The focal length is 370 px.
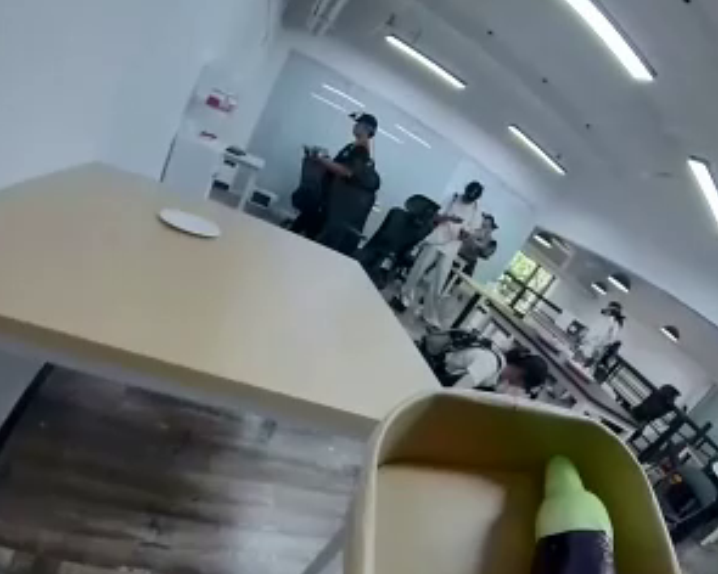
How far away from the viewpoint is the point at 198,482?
3.208 feet

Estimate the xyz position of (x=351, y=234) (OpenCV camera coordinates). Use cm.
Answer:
(-4.8, -35.8, 258.5)

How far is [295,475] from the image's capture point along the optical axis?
3.985 ft

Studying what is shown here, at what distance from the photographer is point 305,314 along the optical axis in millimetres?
716

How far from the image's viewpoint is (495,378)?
1958mm

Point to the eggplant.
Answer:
(575, 563)

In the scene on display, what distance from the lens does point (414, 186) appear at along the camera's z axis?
19.273ft

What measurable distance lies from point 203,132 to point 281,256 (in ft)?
5.194

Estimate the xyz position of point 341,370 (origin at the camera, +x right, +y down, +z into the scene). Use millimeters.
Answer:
(-27, 132, 576)

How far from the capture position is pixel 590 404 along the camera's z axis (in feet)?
5.571

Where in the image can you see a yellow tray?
(514, 414)

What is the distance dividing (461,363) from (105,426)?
1.803 metres

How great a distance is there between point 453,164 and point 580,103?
2009 mm

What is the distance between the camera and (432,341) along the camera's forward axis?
2249mm

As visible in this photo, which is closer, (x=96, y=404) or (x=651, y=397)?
(x=96, y=404)

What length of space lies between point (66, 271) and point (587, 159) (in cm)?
690.3

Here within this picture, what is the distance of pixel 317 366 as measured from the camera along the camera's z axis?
551 millimetres

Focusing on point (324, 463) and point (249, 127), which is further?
point (249, 127)

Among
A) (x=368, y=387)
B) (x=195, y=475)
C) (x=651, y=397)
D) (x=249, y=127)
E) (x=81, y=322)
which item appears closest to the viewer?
(x=81, y=322)
